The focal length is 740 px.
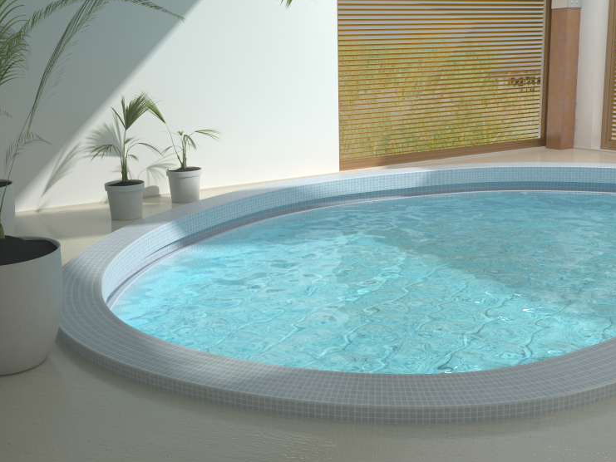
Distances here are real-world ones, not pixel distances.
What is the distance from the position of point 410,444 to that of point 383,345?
1.73 m

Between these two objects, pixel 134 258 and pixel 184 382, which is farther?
pixel 134 258

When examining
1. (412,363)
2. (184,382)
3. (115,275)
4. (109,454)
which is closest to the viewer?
(109,454)

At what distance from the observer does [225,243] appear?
7576mm

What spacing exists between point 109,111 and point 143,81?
21.3 inches

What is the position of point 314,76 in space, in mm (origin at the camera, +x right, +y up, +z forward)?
(86, 2037, 9630)

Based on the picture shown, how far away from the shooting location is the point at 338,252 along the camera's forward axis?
7182 millimetres

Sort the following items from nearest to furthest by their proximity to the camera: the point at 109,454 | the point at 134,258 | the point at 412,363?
the point at 109,454 → the point at 412,363 → the point at 134,258

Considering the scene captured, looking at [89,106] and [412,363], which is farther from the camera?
[89,106]

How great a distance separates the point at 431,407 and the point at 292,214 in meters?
5.63

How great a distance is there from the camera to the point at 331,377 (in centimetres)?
367

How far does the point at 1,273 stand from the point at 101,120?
4.90 m

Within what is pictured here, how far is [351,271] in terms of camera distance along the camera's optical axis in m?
6.56

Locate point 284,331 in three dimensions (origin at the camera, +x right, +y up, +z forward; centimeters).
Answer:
(-16, -70, 520)

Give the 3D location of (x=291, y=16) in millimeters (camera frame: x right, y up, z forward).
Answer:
(-212, 2733, 9284)

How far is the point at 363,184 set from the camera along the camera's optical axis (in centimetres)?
940

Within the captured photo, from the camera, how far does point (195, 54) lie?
872 centimetres

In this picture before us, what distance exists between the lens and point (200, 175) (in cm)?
907

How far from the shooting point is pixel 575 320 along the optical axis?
5316mm

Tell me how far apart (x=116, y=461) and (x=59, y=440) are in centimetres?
35

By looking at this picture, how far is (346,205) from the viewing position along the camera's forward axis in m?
9.30

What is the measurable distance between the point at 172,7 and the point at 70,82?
1.49 m

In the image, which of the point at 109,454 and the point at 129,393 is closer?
the point at 109,454
